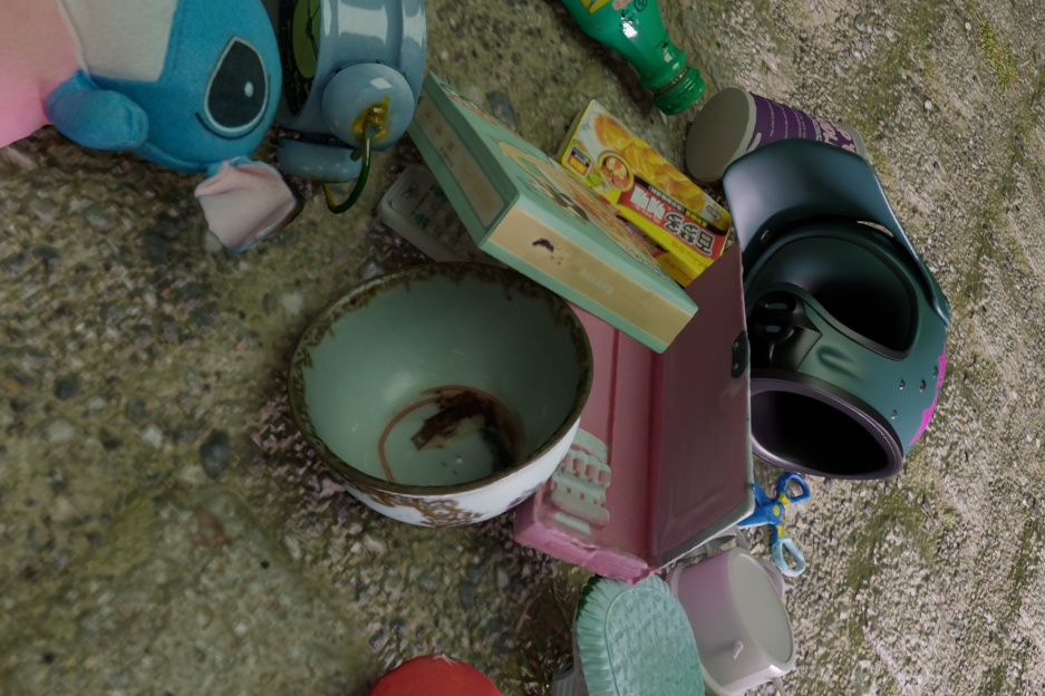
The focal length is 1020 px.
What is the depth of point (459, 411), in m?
0.527
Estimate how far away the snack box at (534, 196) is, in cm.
63.0
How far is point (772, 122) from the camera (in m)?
0.833
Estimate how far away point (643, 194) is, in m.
0.780
